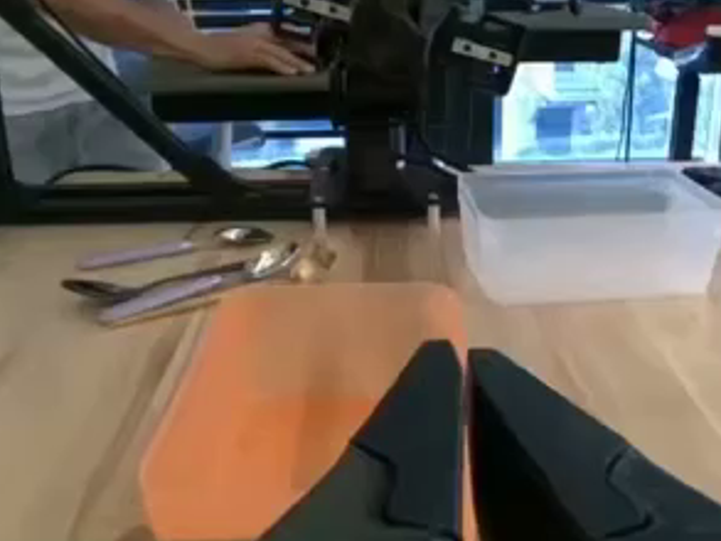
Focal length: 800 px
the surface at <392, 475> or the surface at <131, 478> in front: the surface at <392, 475>
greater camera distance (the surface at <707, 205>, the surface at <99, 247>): the surface at <99, 247>
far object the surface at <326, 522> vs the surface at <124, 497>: the surface at <124, 497>
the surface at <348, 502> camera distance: 6 cm
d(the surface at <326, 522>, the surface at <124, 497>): 36 cm
